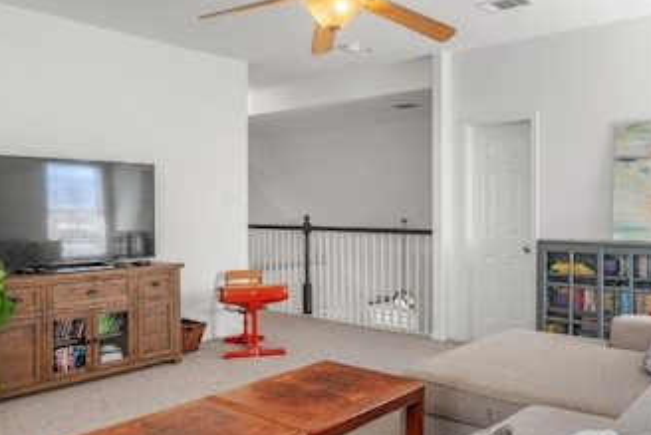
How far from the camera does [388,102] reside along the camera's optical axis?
21.5 feet

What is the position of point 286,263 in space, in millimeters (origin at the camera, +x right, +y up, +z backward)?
(-451, -534, -7063)

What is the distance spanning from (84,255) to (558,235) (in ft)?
12.1

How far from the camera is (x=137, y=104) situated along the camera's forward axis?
4.98 meters

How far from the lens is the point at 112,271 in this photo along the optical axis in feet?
14.3

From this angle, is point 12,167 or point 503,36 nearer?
point 12,167

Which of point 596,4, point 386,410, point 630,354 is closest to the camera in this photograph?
point 386,410

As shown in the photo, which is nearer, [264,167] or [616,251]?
[616,251]

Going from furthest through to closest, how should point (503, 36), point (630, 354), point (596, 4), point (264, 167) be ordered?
1. point (264, 167)
2. point (503, 36)
3. point (596, 4)
4. point (630, 354)

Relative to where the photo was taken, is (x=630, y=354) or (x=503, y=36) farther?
(x=503, y=36)

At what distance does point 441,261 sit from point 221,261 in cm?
207

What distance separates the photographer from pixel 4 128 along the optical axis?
13.9ft

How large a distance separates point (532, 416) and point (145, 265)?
10.9 ft

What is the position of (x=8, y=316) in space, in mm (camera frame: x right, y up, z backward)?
(-1914, -597, -3670)

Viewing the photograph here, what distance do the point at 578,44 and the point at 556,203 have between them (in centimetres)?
128

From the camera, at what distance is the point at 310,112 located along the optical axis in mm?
7249

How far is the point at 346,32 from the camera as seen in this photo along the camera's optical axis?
15.9 feet

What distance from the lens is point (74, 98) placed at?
4.59m

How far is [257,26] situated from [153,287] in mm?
2163

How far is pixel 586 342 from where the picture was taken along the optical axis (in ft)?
10.3

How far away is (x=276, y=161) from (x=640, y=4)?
5.95 meters

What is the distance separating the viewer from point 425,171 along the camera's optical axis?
24.8 feet

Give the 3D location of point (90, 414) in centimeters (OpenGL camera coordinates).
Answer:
(-139, -116, -359)
